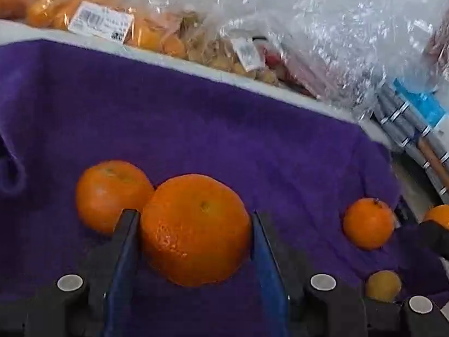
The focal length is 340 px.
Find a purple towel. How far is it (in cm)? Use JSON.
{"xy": [68, 107], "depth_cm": 22.2}
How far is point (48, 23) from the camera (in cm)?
28.8
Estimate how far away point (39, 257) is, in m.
0.14
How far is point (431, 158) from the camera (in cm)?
35.0
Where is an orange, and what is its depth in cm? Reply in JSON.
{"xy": [196, 231], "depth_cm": 10.2}
